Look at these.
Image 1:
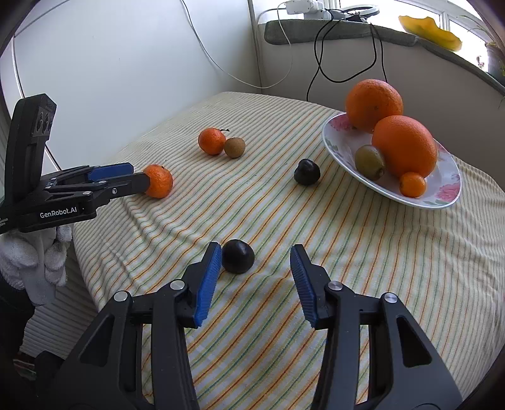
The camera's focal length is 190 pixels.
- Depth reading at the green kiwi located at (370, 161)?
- 149 millimeters
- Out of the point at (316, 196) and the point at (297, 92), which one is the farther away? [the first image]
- The point at (297, 92)
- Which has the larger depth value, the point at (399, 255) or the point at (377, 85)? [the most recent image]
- The point at (377, 85)
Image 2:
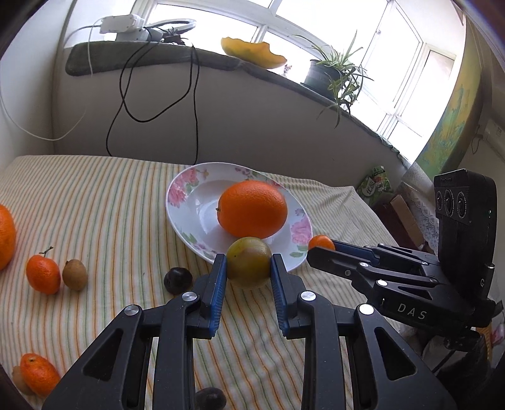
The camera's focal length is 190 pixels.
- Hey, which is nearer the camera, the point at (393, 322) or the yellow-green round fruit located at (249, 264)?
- The yellow-green round fruit located at (249, 264)
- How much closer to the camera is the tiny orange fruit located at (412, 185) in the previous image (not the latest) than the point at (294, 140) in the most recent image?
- 425 millimeters
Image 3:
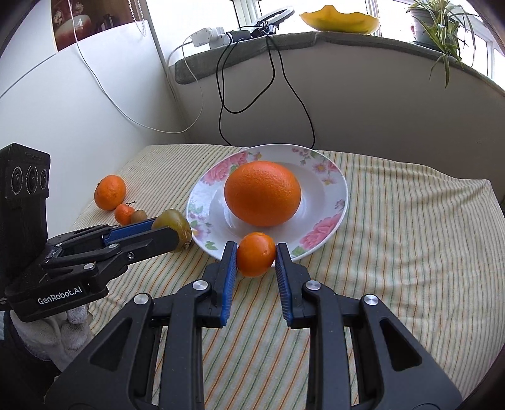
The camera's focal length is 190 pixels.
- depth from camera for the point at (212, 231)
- 196 millimeters
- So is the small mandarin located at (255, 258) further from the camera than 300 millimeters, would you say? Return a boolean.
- False
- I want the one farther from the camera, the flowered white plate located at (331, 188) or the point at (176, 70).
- The point at (176, 70)
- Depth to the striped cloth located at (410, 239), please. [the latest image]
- 154 millimeters
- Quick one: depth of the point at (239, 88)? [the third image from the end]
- 516 millimeters
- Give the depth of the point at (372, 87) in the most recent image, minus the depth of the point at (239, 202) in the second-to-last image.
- 119 millimeters
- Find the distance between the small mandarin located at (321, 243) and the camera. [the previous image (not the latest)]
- 158 millimeters
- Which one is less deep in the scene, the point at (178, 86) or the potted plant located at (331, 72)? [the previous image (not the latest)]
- The point at (178, 86)
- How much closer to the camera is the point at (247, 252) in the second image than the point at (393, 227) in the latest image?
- 55 millimeters
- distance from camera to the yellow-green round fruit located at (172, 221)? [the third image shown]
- 138 millimeters
